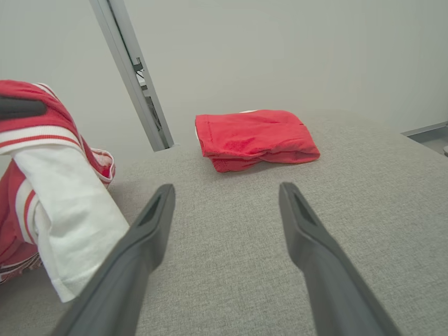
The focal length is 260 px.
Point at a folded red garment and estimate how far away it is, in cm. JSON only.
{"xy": [255, 139], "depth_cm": 33.6}
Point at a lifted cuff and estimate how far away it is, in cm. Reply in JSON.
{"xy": [38, 131], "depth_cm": 18.1}
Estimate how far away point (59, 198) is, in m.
0.174
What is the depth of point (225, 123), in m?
0.363
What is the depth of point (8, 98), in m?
0.176
